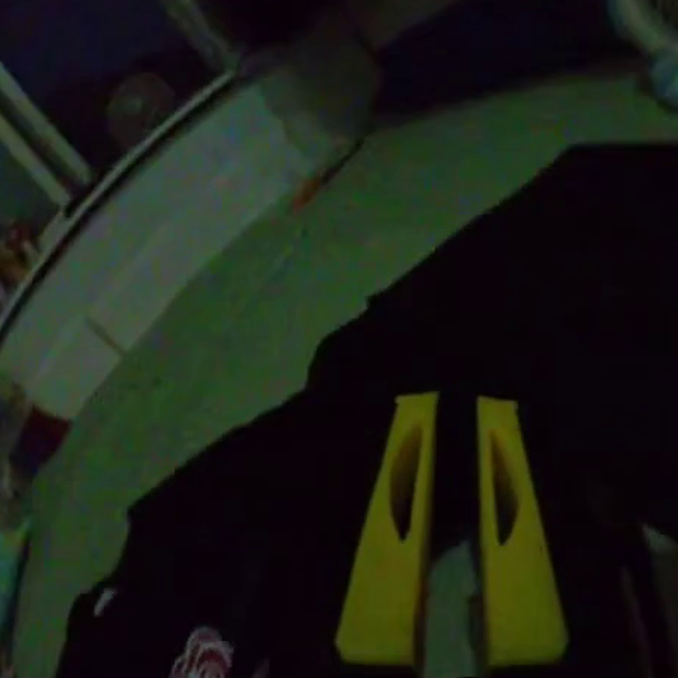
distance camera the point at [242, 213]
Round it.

69 inches.

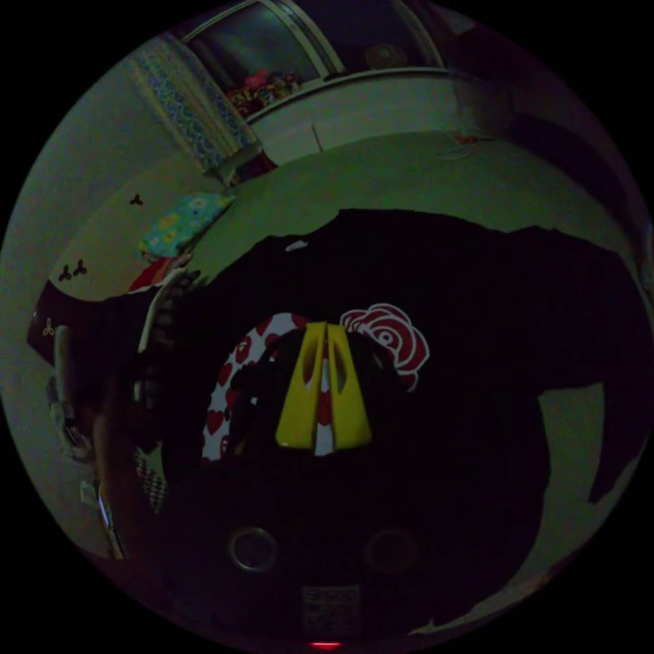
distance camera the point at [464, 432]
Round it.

6 inches.

